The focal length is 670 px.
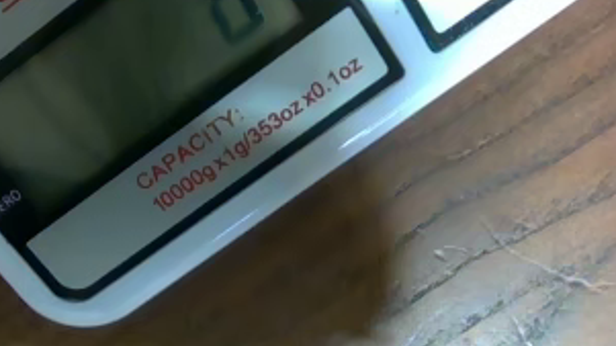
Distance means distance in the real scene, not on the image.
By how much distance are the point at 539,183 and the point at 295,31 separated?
5.7cm

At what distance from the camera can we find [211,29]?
104 mm

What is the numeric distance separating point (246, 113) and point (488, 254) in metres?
0.057

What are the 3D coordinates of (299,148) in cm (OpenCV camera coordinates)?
(-0.2, -0.4, 10.9)

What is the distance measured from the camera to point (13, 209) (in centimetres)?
10.2

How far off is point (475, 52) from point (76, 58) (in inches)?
2.48

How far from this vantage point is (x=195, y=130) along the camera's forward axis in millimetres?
106

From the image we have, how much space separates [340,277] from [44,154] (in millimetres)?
60

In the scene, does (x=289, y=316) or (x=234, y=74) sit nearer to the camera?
(x=234, y=74)

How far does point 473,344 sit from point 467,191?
0.101 feet

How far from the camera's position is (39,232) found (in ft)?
0.339

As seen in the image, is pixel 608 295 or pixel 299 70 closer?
pixel 299 70

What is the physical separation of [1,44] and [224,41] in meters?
0.034

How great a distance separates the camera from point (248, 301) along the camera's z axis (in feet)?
0.417

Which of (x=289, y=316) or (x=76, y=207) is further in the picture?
(x=289, y=316)

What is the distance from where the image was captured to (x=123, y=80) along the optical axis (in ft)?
0.335

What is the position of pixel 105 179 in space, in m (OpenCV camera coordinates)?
(-0.033, 0.001, 0.104)

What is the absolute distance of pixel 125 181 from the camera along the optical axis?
0.105 metres

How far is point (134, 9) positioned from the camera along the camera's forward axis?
0.101 m

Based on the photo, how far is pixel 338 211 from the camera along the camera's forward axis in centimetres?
12.8

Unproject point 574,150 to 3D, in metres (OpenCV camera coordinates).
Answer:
(0.049, -0.004, 0.132)
